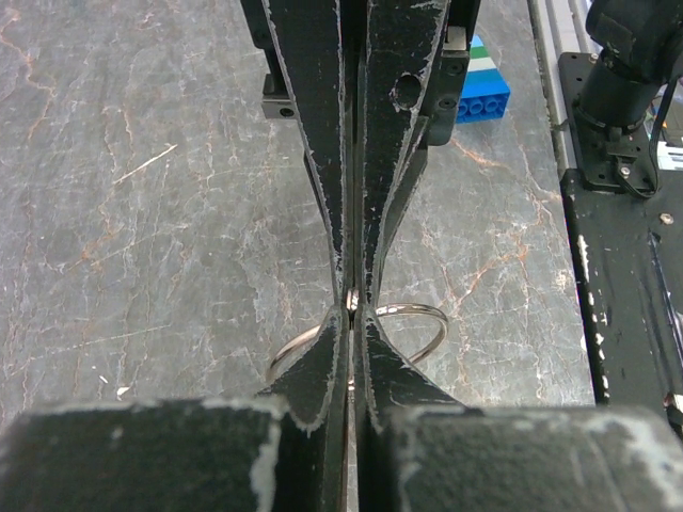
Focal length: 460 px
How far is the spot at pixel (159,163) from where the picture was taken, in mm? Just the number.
443

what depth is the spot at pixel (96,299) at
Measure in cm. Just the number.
36.7

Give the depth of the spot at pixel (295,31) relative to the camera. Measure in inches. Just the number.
4.8

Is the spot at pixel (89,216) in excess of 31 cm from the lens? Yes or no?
yes

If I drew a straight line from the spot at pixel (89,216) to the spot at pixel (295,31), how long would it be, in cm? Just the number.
35.8

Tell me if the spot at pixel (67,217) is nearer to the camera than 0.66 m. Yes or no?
yes

